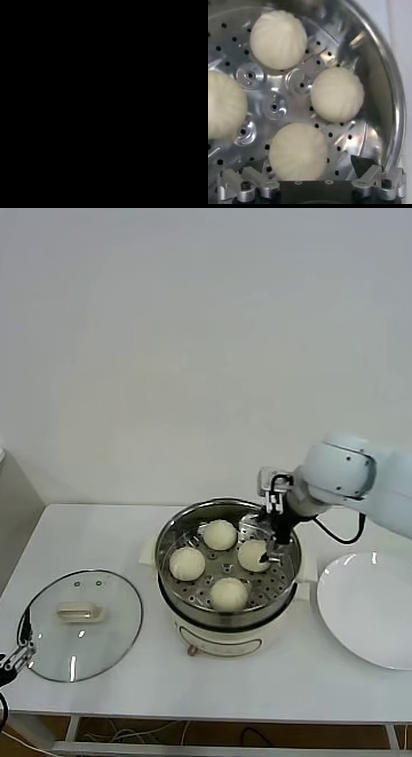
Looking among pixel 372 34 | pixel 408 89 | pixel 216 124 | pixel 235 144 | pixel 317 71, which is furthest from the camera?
pixel 408 89

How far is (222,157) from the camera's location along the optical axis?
0.248m

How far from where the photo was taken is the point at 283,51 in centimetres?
26.8

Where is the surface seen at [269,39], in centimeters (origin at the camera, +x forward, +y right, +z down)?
(26.3, -5.0, -7.7)

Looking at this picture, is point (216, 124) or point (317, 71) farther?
point (317, 71)

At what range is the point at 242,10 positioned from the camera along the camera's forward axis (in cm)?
29.2

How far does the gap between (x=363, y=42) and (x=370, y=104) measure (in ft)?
0.280

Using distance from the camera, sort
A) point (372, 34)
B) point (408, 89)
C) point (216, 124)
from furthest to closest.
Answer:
1. point (408, 89)
2. point (372, 34)
3. point (216, 124)

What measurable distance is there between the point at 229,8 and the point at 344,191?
0.267 m

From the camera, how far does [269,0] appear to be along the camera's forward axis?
0.293 meters

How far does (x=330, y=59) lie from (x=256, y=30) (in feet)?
0.383

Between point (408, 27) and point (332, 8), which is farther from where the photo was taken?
point (408, 27)

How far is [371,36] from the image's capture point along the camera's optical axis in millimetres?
284

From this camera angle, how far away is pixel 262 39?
0.265 meters

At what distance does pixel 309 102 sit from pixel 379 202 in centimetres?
17.7

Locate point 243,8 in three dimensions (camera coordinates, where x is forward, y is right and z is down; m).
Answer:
(0.292, -0.092, -0.127)

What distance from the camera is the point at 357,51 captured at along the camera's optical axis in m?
0.307

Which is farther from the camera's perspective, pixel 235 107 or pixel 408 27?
pixel 408 27

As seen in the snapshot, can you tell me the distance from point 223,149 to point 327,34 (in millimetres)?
216

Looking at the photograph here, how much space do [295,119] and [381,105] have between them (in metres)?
0.117

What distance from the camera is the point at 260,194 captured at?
147 mm

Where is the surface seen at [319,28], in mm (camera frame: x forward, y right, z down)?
(322, 13, -109)

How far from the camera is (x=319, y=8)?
298mm
